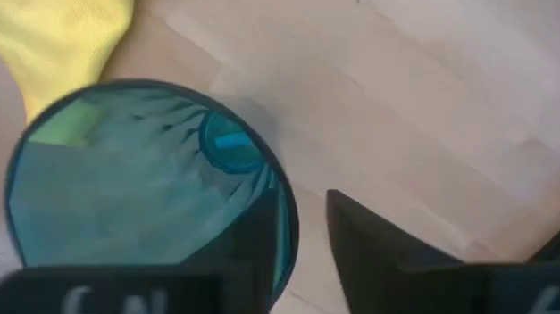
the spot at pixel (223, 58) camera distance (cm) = 22
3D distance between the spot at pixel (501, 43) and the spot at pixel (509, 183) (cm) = 11
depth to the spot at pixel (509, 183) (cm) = 24
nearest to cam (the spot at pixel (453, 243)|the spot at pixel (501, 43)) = spot at pixel (501, 43)
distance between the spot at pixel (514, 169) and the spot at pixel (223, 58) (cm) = 25
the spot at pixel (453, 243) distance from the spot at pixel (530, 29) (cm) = 18
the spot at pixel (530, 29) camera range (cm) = 21
